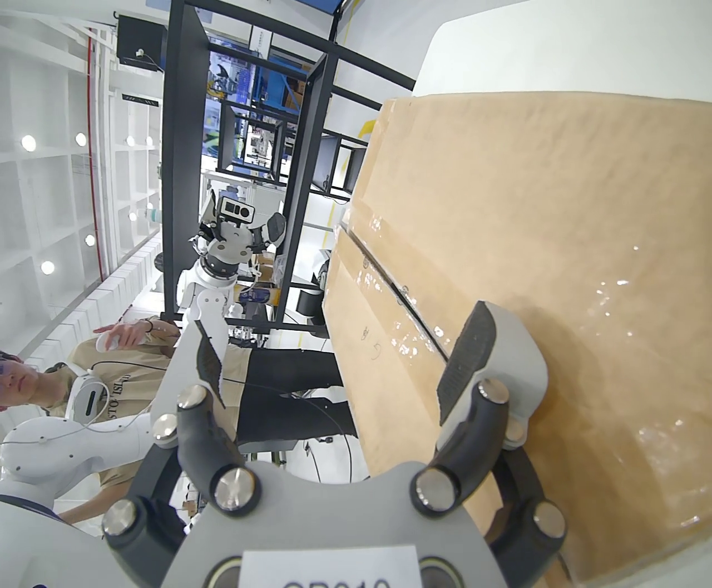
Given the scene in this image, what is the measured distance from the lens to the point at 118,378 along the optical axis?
83.7cm

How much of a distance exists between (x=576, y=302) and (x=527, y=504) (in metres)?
0.06

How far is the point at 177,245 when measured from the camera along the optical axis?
0.73 m

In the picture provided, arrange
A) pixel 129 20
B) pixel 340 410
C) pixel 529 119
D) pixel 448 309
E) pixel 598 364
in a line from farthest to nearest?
pixel 129 20, pixel 340 410, pixel 448 309, pixel 529 119, pixel 598 364

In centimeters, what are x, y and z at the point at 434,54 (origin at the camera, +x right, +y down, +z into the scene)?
(16.4, -43.8, 45.3)

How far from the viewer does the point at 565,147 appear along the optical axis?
0.08 meters

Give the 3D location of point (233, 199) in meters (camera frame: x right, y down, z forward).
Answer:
(-0.213, -0.183, 0.513)

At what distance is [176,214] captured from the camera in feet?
2.24

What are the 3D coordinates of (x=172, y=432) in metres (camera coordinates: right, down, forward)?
(-0.046, 0.037, 0.072)

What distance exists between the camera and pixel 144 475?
6.5cm

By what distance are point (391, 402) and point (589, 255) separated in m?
0.14

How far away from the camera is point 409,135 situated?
18.9 cm

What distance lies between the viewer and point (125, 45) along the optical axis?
299.9 centimetres

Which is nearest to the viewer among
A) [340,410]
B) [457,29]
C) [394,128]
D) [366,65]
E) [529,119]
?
[529,119]

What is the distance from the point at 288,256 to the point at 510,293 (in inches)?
29.34

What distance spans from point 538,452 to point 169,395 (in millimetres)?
116

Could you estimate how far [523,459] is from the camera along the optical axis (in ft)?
0.24

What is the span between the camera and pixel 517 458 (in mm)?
74

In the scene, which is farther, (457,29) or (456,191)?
(457,29)

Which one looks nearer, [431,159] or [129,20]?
[431,159]

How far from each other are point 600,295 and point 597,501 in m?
0.06

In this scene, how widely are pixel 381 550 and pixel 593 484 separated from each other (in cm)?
7.0

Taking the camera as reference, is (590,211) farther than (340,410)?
No
